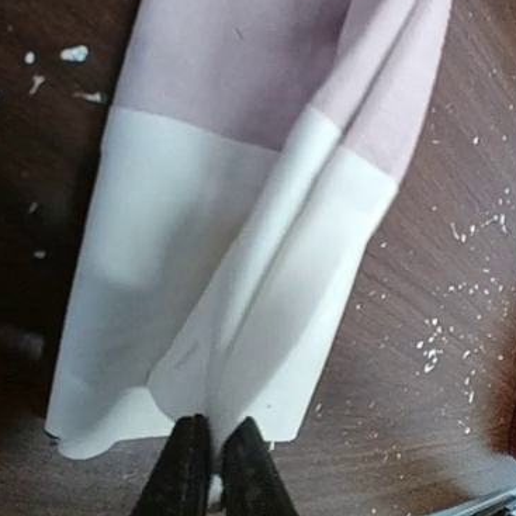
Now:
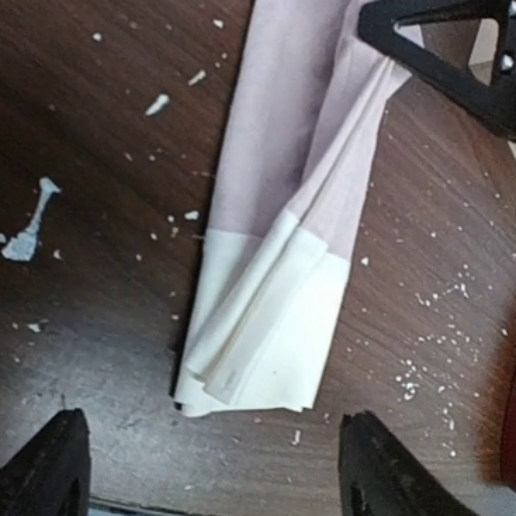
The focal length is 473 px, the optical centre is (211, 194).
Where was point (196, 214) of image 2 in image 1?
[82, 52]
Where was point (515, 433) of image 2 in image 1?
out of view
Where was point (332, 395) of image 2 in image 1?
[331, 378]
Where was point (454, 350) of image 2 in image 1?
[485, 303]
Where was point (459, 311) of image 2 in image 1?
[495, 251]
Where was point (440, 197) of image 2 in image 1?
[485, 89]
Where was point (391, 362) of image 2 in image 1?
[413, 322]
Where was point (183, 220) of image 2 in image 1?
[56, 61]
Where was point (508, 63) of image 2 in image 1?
moved
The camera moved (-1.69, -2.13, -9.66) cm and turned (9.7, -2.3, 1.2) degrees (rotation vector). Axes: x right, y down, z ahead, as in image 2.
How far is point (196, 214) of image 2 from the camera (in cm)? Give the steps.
In image 1: (82, 52)
Lens distortion: too large to triangulate
Depth ≈ 19.5 cm
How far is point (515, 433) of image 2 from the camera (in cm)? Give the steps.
In image 1: out of view, so can't triangulate
Depth ≈ 35.2 cm
